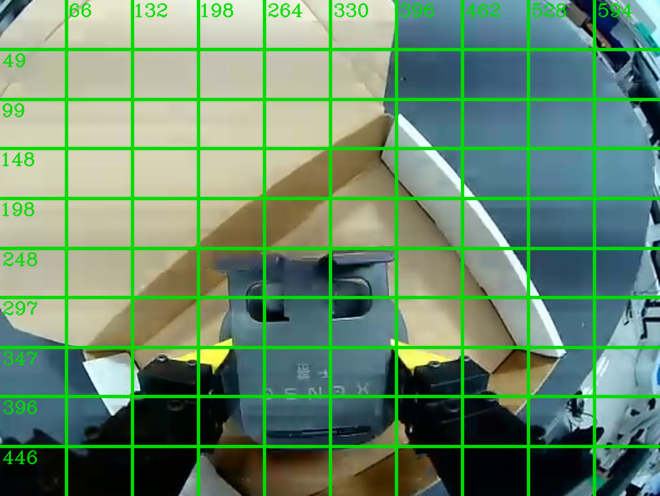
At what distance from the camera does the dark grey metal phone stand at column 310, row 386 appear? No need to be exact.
4 inches
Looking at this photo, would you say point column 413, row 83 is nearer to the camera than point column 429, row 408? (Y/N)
N
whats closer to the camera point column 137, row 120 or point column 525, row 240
Point column 137, row 120
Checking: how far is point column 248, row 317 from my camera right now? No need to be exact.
4 inches
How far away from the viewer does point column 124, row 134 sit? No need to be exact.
3 inches
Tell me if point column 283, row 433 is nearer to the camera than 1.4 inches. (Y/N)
N
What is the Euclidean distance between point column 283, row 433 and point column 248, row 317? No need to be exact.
2 inches
